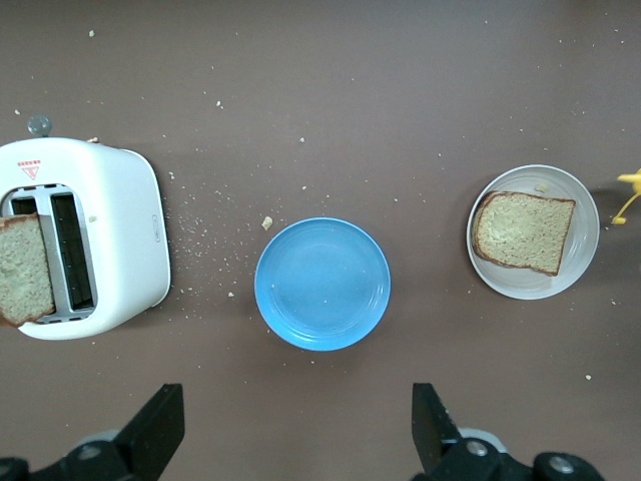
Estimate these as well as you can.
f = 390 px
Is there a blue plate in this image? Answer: Yes.
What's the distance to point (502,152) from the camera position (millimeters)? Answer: 574 mm.
